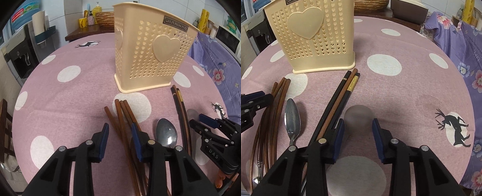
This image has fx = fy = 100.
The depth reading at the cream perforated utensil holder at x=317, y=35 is 12.0cm.
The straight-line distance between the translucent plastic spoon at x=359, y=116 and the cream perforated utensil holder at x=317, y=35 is 13.0cm.
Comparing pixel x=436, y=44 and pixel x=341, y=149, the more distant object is pixel x=436, y=44.
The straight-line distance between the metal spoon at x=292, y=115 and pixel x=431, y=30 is 70.4cm.
